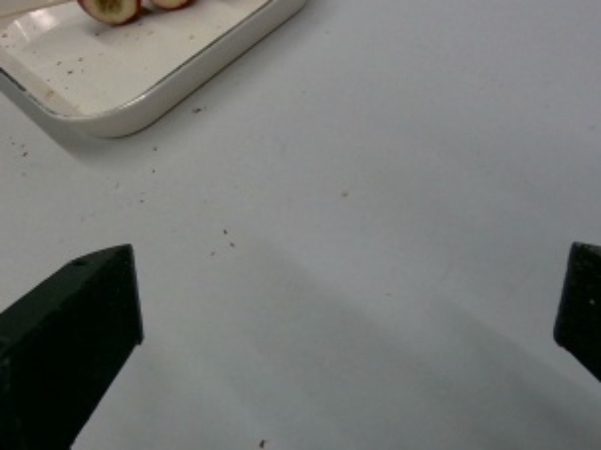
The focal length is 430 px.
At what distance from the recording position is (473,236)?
0.138 metres

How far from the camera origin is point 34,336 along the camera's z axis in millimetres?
61

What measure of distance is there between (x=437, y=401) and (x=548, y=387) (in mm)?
29

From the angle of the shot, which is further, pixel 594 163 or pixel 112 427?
pixel 594 163

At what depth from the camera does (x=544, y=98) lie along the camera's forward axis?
16.5 cm

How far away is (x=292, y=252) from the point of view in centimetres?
14.5

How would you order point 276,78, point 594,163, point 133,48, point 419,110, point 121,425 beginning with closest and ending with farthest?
1. point 121,425
2. point 594,163
3. point 419,110
4. point 276,78
5. point 133,48

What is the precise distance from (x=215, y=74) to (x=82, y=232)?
3.57 inches

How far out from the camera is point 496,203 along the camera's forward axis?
0.144m

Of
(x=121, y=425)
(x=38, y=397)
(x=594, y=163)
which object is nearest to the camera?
(x=38, y=397)

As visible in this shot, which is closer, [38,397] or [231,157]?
[38,397]

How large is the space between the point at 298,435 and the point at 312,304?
1.47 inches

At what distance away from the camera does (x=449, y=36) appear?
191mm

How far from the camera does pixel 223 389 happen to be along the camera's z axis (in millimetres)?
124

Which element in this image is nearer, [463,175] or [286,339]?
[286,339]

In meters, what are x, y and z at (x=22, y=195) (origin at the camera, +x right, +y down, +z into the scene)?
(-0.113, -0.012, 0.176)

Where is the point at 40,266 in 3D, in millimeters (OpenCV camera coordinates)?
(-94, 15, 156)

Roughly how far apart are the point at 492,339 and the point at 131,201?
134 millimetres

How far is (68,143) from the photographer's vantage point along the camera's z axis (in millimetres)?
188

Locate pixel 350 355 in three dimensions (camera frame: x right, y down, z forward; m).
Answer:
(0.014, 0.038, 0.124)

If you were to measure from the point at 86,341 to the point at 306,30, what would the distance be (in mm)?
180

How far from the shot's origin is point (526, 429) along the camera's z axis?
0.108 metres

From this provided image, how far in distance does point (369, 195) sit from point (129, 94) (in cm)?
12.1
